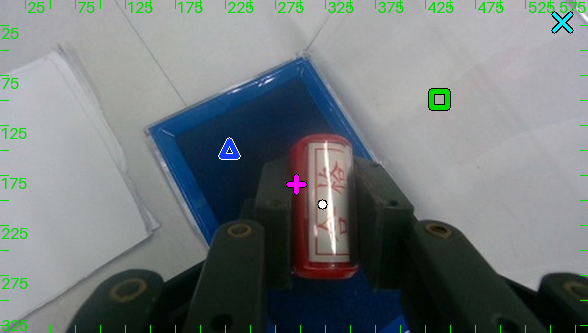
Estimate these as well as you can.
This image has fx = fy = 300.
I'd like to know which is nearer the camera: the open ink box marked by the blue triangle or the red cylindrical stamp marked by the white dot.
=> red cylindrical stamp
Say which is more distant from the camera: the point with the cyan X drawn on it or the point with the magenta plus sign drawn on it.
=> point with the cyan X drawn on it
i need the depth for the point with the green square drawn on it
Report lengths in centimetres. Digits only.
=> 17.2
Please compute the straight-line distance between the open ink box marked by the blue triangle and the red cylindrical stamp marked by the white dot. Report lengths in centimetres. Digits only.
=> 6.5
